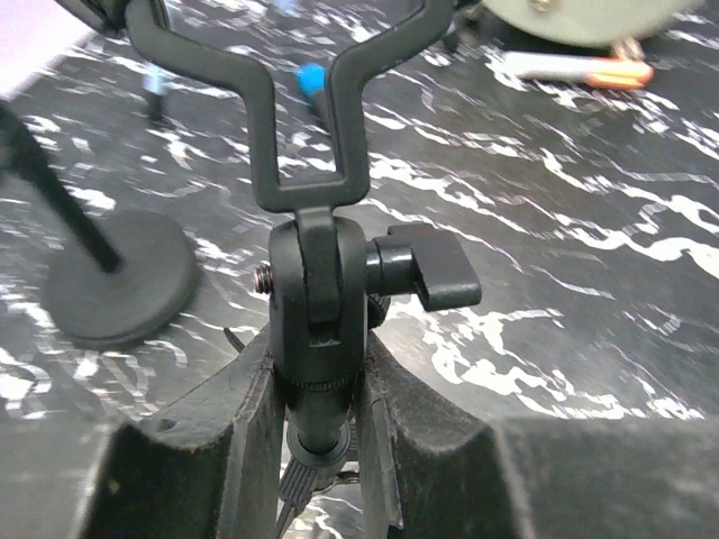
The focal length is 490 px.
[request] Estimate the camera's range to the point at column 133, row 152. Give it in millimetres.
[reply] 415 mm.
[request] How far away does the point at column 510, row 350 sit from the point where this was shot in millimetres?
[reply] 313 mm.
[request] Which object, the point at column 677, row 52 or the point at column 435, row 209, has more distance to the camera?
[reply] The point at column 677, row 52.
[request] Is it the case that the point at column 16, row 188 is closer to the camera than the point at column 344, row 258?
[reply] Nope.
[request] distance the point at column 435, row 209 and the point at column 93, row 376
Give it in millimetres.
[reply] 267 mm.
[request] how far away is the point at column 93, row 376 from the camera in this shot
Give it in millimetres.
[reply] 304 mm.
